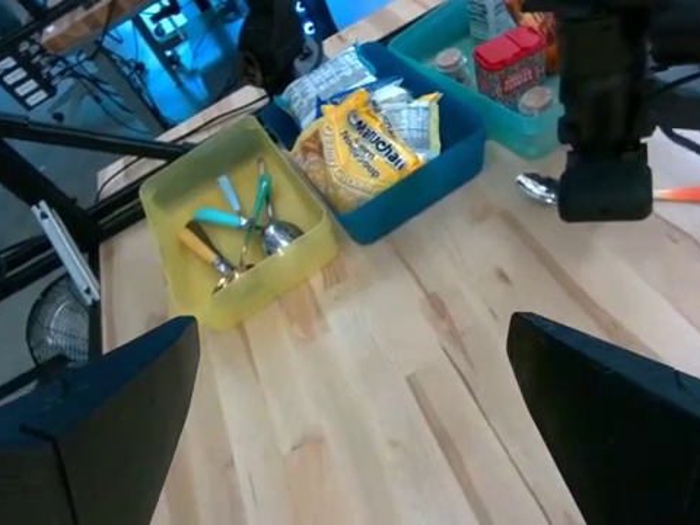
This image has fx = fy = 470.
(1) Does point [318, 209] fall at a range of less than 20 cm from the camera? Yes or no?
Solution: no
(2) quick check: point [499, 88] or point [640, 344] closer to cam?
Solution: Pretty sure it's point [640, 344].
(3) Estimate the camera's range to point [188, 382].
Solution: It's 9.8 cm away.
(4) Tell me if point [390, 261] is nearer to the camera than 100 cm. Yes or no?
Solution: yes
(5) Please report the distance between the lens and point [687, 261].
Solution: Close to 41.5 cm.
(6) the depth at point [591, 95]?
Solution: Around 35.8 cm.
